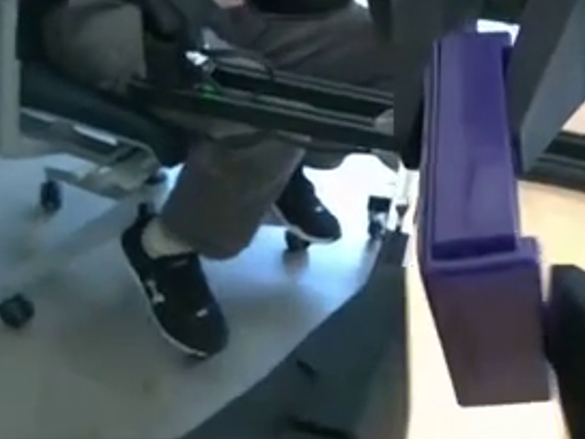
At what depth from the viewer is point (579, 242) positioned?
21.39 inches

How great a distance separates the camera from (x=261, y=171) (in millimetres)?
1089

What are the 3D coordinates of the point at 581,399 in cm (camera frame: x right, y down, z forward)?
(3.6, 2.3, 8.5)

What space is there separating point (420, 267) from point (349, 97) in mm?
584

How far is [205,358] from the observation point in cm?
148.8

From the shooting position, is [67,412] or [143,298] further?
[143,298]

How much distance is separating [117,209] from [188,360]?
1.187 feet

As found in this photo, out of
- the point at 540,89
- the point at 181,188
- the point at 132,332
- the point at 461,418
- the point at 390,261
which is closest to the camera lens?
the point at 540,89

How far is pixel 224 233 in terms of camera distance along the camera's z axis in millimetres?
1222

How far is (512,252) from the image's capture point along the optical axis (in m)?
0.090

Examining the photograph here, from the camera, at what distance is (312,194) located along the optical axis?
1.667m

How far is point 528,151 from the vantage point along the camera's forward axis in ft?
0.409

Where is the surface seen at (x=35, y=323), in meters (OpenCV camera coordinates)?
(-0.509, 0.208, 1.554)

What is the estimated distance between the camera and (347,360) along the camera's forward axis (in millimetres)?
75

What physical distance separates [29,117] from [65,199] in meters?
0.567

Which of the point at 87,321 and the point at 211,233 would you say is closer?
the point at 211,233

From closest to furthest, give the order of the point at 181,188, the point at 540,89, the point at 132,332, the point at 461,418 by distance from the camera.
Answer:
the point at 540,89 < the point at 461,418 < the point at 181,188 < the point at 132,332

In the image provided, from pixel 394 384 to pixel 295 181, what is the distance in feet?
5.102

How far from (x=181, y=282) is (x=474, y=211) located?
1335 millimetres

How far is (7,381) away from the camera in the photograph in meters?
1.445

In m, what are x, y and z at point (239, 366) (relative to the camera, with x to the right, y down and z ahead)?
(-0.097, 0.295, 1.475)

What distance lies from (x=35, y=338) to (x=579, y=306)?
1.552m

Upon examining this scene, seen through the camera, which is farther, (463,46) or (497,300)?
(463,46)
